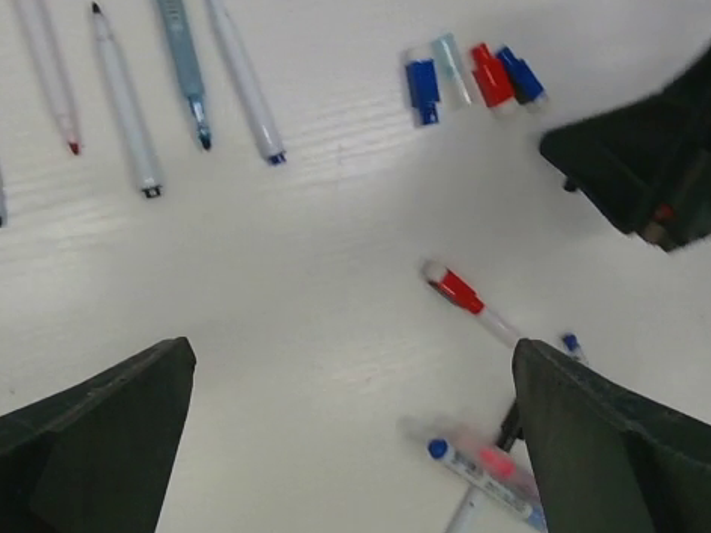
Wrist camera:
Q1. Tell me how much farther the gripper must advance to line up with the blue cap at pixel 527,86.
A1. 0.210 m more.

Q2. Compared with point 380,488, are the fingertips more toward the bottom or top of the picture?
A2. The fingertips are closer to the top edge than point 380,488.

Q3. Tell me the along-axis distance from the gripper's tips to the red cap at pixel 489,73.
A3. The red cap at pixel 489,73: 0.210 m.

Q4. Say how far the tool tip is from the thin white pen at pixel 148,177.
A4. About 0.172 m.

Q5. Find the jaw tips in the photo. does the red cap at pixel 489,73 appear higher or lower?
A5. In the photo, the red cap at pixel 489,73 appears higher than the jaw tips.

